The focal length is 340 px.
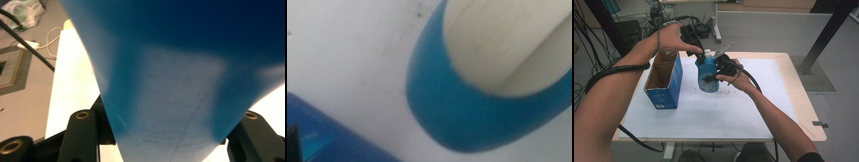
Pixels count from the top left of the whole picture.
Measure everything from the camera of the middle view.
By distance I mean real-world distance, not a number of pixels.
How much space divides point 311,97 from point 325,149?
103mm

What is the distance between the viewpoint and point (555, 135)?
0.352 m

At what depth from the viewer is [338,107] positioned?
0.386 m

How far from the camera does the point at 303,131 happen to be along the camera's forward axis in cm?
31.7

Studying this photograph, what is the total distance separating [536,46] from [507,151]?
0.991 ft

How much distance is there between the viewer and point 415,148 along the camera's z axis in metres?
0.375

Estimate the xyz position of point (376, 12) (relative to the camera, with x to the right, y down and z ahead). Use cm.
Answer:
(-5.7, -7.2, 37.3)

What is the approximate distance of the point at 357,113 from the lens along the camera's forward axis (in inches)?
15.07

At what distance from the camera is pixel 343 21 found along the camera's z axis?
0.379 metres

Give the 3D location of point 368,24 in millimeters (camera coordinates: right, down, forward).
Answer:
(-66, -59, 375)

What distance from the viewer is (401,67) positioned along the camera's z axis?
37.4 cm

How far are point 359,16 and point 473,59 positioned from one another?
0.315 m

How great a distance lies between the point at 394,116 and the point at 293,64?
5.10 inches

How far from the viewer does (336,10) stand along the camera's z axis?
0.379 meters

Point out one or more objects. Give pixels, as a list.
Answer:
- bottle (465, 116)
